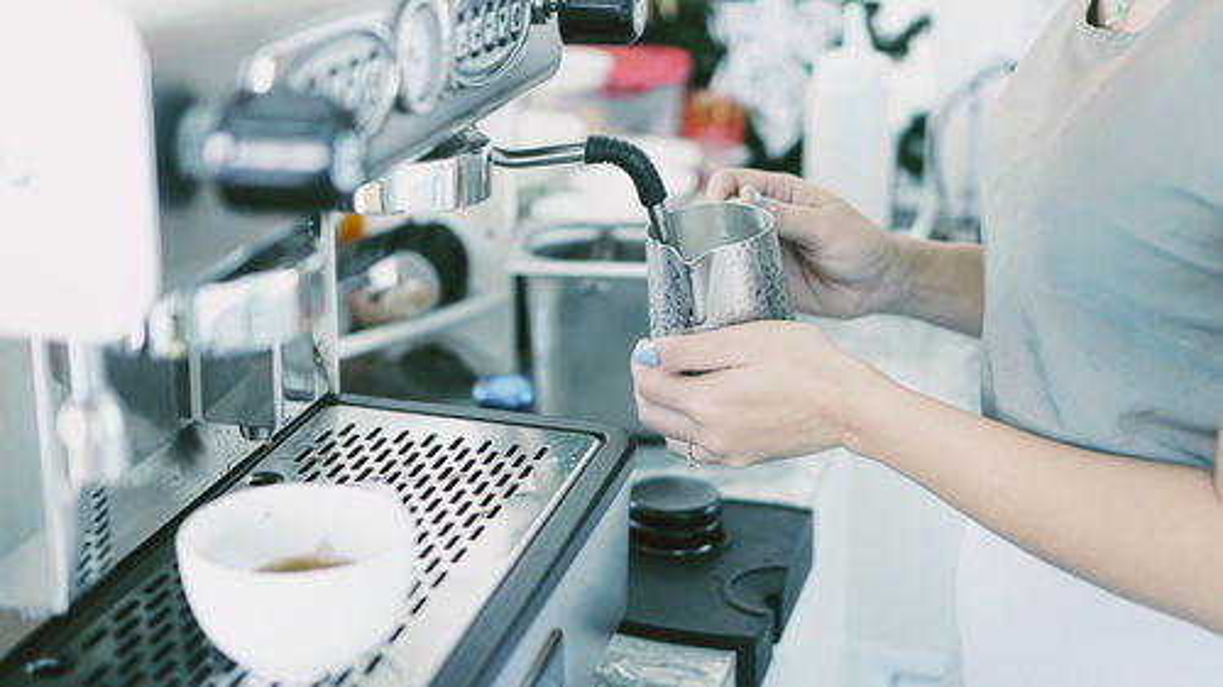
Taking depth into account, pixel (766, 409) and the round black object on counter at (676, 514) are 0.27 metres apart.
The 3D distance between the metal milk pitcher at (715, 270) and the black rubber hose at (632, 167) comes to 0.07 metres.
The distance separating pixel (1143, 353) and the white coffee cup at (297, 597) is roughly 0.51 metres.
The round black object on counter at (676, 514) appears at a camera distance of 1.50 metres.
Seen from the camera, pixel (766, 409) lies further off than the white coffee cup at (297, 597) by about 0.23 metres.
